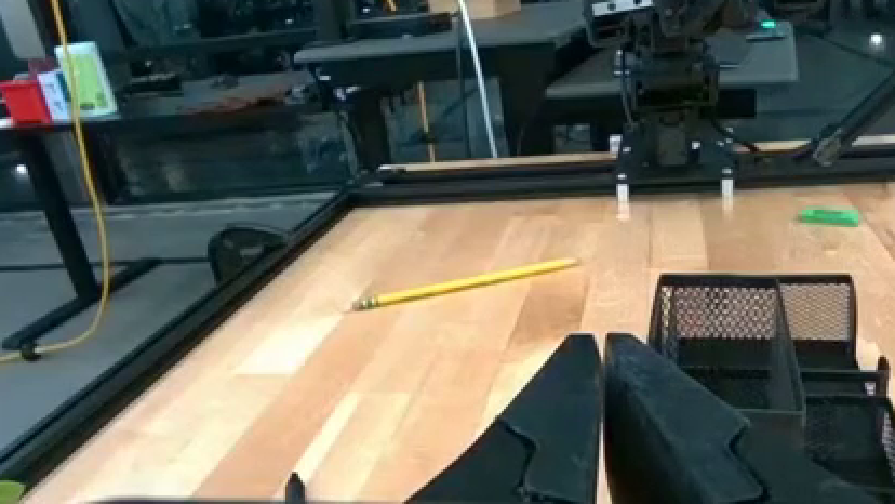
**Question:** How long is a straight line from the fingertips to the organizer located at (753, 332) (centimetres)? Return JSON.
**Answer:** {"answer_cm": 23.8}

